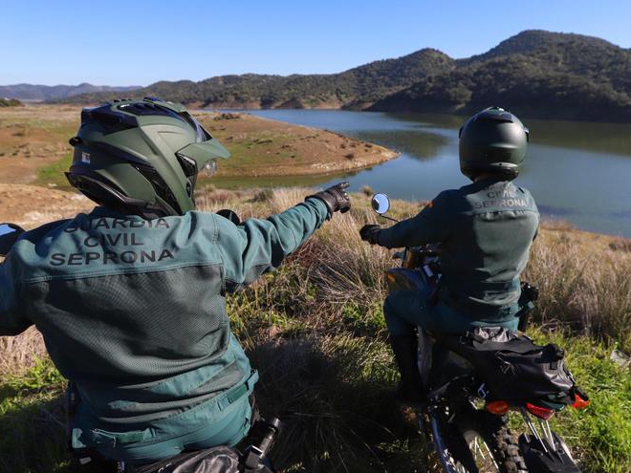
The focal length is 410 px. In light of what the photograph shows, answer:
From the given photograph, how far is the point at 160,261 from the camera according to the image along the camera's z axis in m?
1.52

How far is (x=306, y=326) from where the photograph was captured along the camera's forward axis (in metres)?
4.07

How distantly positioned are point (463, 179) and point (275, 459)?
26.8 metres

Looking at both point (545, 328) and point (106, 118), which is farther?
point (545, 328)

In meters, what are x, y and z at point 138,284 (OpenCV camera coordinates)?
(-0.61, 0.17, 1.49)

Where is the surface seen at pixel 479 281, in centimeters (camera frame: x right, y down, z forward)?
(95, 26, 228)

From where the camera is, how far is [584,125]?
210ft

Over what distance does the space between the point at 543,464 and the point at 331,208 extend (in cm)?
155

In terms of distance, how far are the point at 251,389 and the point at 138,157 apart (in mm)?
1152

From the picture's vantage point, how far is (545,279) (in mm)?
4551

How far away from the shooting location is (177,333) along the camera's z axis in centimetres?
161

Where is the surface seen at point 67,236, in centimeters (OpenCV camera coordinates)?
(-86, 0, 153)

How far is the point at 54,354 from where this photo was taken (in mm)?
1645

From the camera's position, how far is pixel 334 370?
3215 millimetres

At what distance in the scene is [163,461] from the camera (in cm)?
167

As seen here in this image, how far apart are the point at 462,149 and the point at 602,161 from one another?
132ft

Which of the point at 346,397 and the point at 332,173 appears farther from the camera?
the point at 332,173

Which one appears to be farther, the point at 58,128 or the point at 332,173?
the point at 58,128

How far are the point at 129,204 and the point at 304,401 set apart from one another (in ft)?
6.50

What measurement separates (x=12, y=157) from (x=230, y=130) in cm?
2003

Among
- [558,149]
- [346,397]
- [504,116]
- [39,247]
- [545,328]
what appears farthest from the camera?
[558,149]

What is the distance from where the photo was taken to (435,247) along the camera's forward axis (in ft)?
9.08

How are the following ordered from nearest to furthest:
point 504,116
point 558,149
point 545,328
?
point 504,116 → point 545,328 → point 558,149
